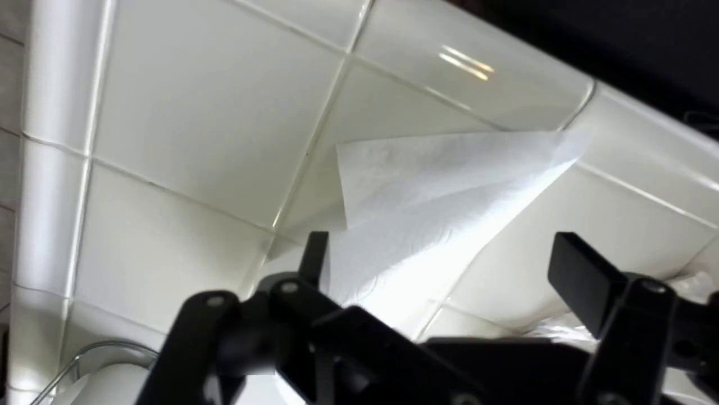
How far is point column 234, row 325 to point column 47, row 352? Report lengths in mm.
Roughly 441 mm
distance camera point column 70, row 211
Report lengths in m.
Roughly 0.344 m
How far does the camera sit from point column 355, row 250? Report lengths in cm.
Roughly 33.5 cm
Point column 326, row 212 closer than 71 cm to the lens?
Yes
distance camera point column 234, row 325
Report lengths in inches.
Roughly 4.1 in
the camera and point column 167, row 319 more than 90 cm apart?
No
